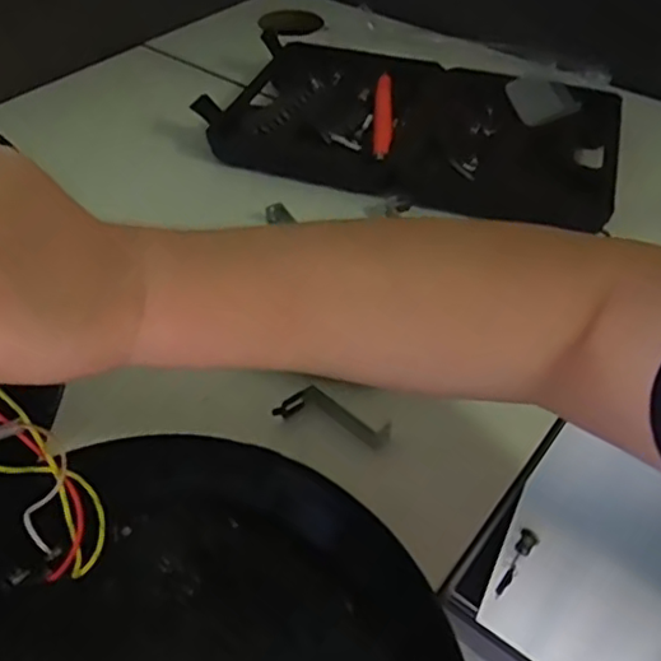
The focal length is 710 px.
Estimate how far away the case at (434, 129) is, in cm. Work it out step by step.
Endpoints: (194, 100), (616, 180)
True size: about 39.1 cm
Size in the image = sqrt((616 - 194)^2 + (180 - 100)^2) = 430 px
Depth = focal length * true size / size in the image = 710 * 39.1 / 430 = 64.6 cm
